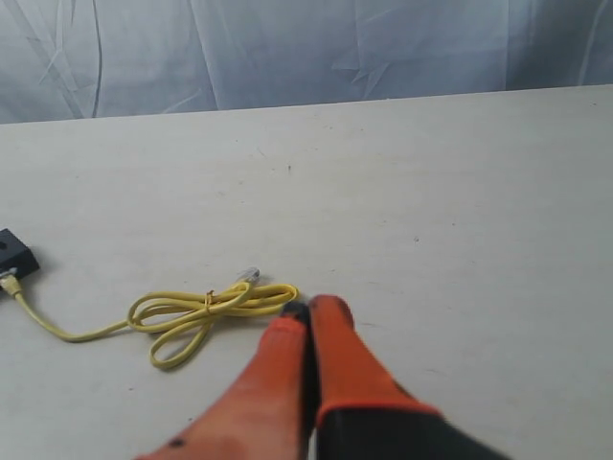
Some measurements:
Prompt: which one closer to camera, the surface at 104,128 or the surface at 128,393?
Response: The surface at 128,393 is the nearer one.

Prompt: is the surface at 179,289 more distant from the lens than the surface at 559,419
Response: yes

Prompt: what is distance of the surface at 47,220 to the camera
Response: Looks like 487mm.

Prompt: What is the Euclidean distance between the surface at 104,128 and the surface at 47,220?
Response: Roughly 215mm.

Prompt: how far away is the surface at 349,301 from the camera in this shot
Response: It's about 357mm away.

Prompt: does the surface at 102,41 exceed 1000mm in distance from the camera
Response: no

